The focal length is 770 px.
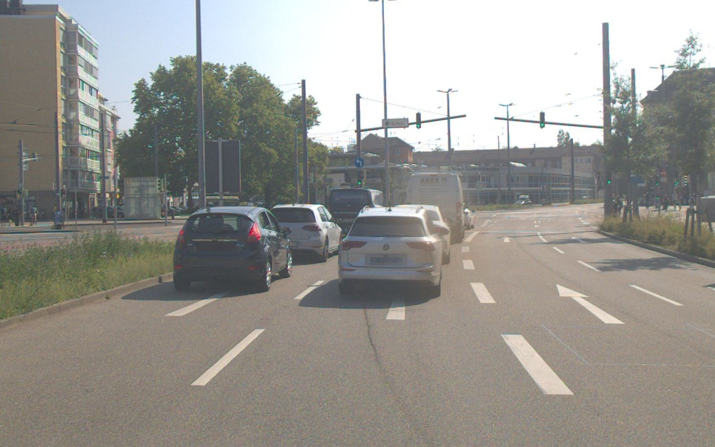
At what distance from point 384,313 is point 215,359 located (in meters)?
3.73

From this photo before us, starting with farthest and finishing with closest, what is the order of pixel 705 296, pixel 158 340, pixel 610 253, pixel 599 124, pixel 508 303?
1. pixel 599 124
2. pixel 610 253
3. pixel 705 296
4. pixel 508 303
5. pixel 158 340

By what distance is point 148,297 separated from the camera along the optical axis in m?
12.6

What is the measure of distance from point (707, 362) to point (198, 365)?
16.3 ft

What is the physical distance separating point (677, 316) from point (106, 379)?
775 cm

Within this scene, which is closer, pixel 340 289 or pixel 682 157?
pixel 340 289

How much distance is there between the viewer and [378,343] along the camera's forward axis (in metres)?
8.43

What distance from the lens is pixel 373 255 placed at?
40.6ft

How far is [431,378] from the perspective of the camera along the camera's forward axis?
6.83 metres

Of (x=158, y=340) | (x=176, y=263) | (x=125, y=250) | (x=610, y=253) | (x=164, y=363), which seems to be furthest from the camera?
(x=610, y=253)

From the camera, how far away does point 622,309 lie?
11.5m

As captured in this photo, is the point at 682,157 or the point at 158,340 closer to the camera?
the point at 158,340

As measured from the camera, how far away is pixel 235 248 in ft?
43.0

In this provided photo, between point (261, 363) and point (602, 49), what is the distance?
1557 inches

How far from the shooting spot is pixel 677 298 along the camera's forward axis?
1285 cm

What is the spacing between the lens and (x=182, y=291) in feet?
43.7

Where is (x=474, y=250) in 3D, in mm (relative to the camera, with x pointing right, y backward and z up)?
(3676, -24324, -818)

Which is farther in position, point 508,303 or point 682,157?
point 682,157

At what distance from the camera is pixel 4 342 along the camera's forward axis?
8.45 m

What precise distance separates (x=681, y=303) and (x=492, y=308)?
313cm

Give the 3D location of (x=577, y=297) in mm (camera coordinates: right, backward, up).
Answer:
(3636, -12842, -1166)

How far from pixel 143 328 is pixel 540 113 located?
3649 cm

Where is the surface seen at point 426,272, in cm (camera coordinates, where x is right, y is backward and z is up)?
(109, -1217, -73)
